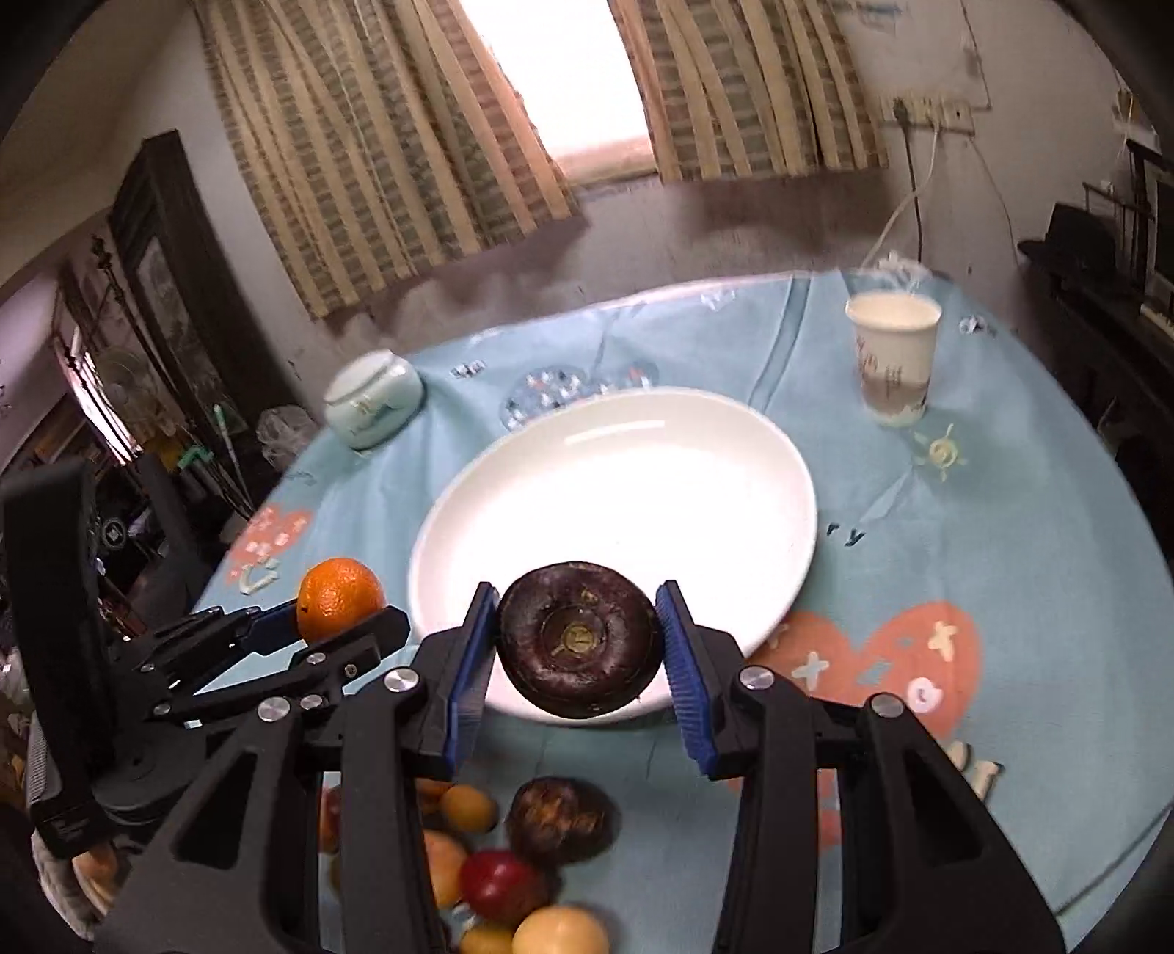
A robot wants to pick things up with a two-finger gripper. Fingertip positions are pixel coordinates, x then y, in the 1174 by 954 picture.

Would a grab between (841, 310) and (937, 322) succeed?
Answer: No

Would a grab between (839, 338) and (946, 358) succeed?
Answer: Yes

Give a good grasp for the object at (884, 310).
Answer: [[836, 337], [949, 354]]

